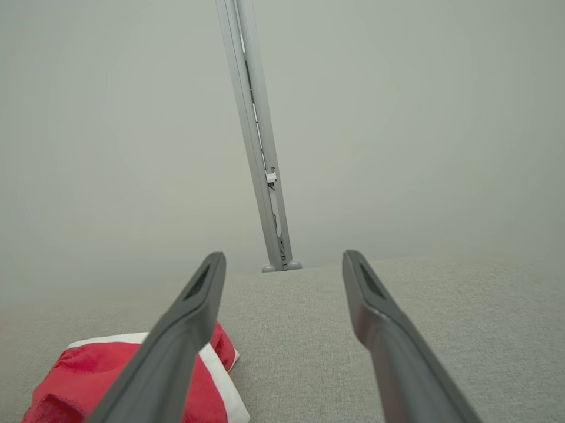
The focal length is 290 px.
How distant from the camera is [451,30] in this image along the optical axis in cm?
61.9

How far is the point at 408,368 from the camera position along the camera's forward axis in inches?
2.47

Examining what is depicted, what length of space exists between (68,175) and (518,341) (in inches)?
36.45

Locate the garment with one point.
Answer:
[92,376]

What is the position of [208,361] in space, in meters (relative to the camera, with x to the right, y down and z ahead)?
(-0.056, 0.114, 0.210)

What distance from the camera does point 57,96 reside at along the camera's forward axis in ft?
2.235

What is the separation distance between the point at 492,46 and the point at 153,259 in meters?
0.947

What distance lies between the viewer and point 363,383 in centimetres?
24.3

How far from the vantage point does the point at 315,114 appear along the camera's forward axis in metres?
0.685

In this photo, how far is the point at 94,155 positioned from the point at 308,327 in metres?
0.688

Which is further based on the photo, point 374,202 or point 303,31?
point 374,202

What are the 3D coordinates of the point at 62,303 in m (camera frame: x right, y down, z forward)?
(-0.398, 0.166, 0.499)

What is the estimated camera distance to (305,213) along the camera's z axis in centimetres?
74.9

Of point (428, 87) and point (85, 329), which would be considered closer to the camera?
point (85, 329)

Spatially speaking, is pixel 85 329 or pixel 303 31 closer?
pixel 85 329

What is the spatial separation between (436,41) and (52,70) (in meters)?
0.852

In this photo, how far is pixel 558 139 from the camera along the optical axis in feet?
2.145

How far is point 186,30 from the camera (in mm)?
645
